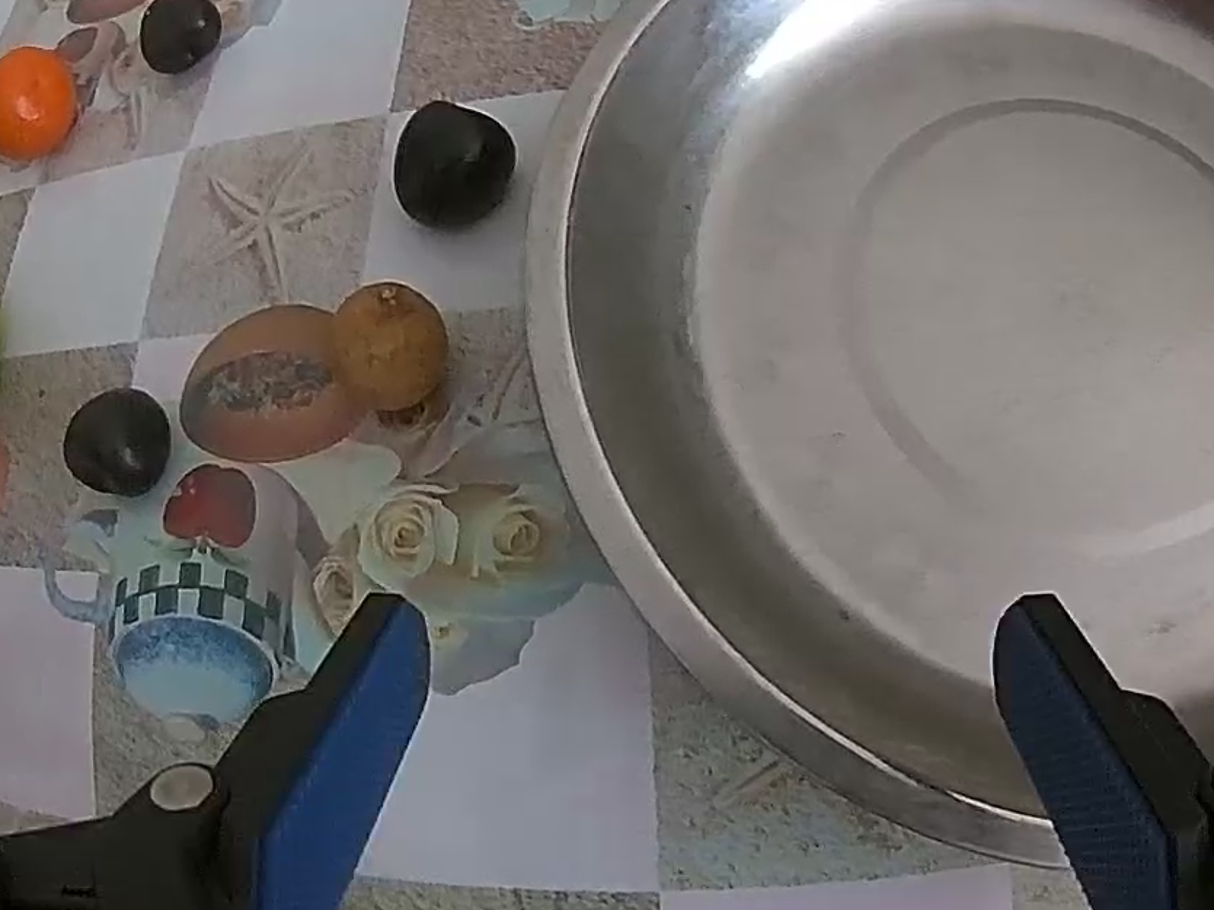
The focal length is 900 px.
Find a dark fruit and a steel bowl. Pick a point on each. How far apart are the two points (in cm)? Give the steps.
Dark fruit: pixel (454, 156), depth ≈ 19.2 cm
Steel bowl: pixel (987, 235), depth ≈ 19.8 cm
Difference in the image plane ≈ 12.3 cm
Depth difference = 19.8 − 19.2 = 0.6 cm
Distance = √(difference in the image plane² + depth difference²) = √(12.3² + 0.6²) = 12.3 cm
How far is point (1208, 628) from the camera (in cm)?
16.0
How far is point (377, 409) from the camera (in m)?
0.19
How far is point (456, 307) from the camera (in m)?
0.20
